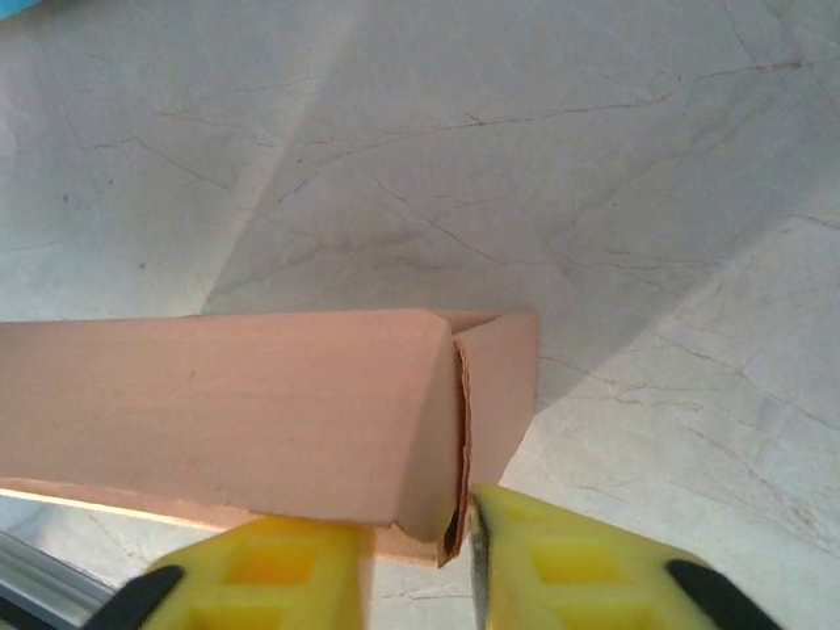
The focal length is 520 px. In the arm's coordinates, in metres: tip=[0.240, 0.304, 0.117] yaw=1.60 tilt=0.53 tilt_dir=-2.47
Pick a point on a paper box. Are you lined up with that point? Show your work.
Paper box: at (334, 416)
Going straight down, the gripper lands at: (422, 511)
Offset right in the image ≈ -0.011 m
Offset up in the image ≈ 0.019 m
Image right, in the arm's axes = (cos(yaw), sin(yaw)) = (cos(1.60), sin(1.60)) = (-0.029, 1.000)
Image up, in the arm's axes = (-sin(yaw), cos(yaw)) = (-1.000, -0.029)
Move = offset right × image right + offset up × image up = -0.011 × (-0.029, 1.000) + 0.019 × (-1.000, -0.029) = (-0.019, -0.012) m
New position = tip + move = (0.240, 0.304) + (-0.019, -0.012) = (0.221, 0.292) m
Length of the move = √((-0.019)² + (-0.012)²) = 0.022 m
Lined up (within 0.02 m)? 0.022 ≥ 0.02, so no
